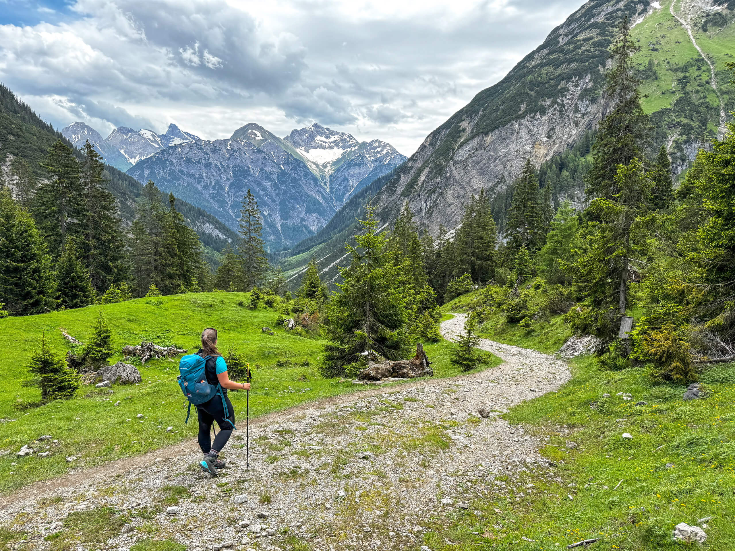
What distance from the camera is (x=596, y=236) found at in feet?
55.2

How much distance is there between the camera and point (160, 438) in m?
10.6

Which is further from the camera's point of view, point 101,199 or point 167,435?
point 101,199

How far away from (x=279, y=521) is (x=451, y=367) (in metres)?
18.7

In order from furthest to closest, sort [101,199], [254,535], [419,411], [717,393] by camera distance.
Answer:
[101,199] > [419,411] > [717,393] > [254,535]

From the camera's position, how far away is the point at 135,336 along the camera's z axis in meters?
28.5

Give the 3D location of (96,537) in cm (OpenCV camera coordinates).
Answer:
(-461, 446, 564)

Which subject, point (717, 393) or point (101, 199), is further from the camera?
point (101, 199)

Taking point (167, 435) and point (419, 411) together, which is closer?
point (167, 435)

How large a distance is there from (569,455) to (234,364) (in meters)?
15.5

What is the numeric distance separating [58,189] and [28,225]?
12.5 m

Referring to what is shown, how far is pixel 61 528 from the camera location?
230 inches

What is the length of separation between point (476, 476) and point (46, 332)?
101 ft

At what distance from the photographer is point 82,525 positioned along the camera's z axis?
5961 mm

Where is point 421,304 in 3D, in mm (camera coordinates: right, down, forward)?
(8162, 4415, 49688)

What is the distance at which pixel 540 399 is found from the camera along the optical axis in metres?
15.2

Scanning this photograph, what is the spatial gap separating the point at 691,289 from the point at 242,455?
17.5m

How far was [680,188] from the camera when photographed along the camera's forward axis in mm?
38438

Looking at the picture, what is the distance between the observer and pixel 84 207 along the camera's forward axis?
4603 centimetres

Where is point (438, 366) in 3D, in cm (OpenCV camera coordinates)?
(521, 666, 2427)

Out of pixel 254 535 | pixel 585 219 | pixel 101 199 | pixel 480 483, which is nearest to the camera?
pixel 254 535

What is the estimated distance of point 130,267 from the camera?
6375cm

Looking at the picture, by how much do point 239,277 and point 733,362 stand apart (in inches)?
2785
